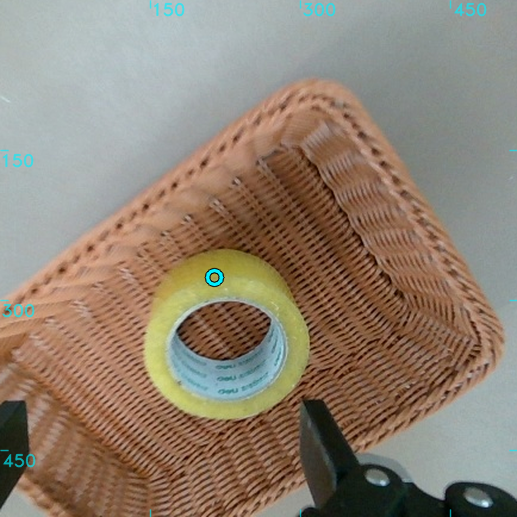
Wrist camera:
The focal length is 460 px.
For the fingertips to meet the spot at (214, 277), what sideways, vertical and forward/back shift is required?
Right 2.3 centimetres, up 2.4 centimetres, forward 13.6 centimetres.
